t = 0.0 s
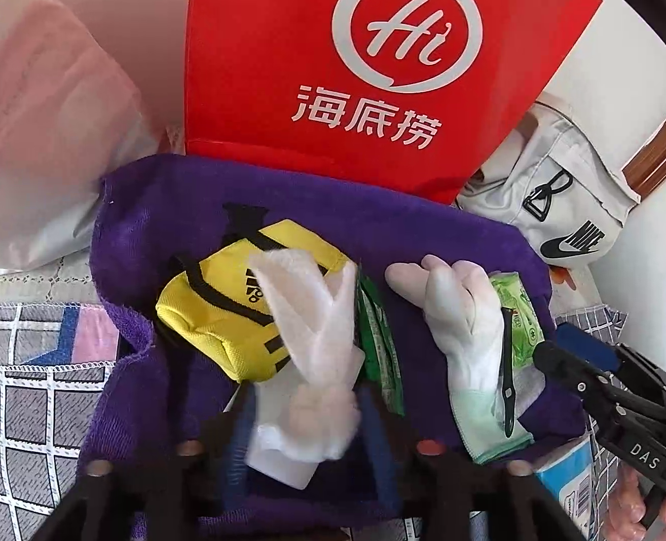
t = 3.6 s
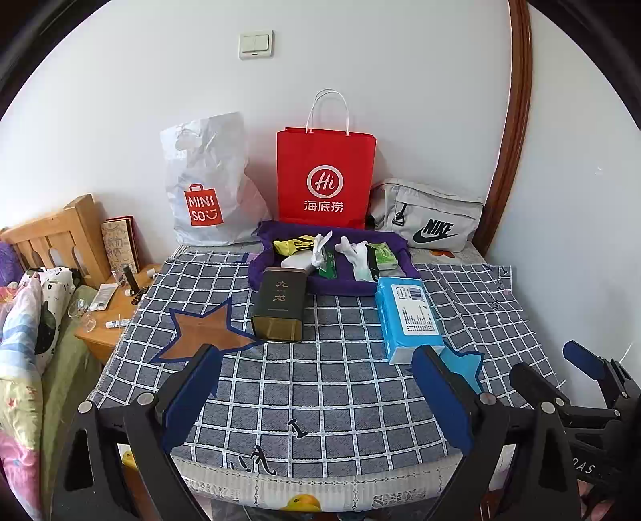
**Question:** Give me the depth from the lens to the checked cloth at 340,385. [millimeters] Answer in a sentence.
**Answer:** From the viewpoint of this photo, the checked cloth at 340,385 is 339 millimeters away.

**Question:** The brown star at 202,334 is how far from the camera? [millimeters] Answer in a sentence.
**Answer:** The picture puts the brown star at 202,334 at a depth of 384 millimeters.

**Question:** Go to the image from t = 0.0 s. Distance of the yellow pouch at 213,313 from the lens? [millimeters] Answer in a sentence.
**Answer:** Relative to the camera, the yellow pouch at 213,313 sits at a depth of 128 millimeters.

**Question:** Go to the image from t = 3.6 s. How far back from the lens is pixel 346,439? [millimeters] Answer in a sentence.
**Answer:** Pixel 346,439 is at a depth of 275 millimeters.

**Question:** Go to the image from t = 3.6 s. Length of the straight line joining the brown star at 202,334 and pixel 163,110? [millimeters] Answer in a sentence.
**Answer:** The estimated distance from pixel 163,110 to the brown star at 202,334 is 627 millimeters.

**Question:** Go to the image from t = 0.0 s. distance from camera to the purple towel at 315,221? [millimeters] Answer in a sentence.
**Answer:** From the lens, the purple towel at 315,221 is about 220 millimeters away.

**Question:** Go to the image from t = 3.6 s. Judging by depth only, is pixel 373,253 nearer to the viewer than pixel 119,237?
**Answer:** yep

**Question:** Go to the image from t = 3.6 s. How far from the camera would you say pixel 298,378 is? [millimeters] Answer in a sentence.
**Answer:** The estimated depth of pixel 298,378 from the camera is 343 millimeters.

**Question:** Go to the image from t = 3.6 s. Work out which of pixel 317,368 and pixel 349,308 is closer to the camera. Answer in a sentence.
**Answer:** Looking at pixel 317,368 and pixel 349,308, what sits nearer the lens is pixel 317,368.

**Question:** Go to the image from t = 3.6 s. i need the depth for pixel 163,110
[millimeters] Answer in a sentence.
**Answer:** From the lens, pixel 163,110 is about 476 millimeters away.

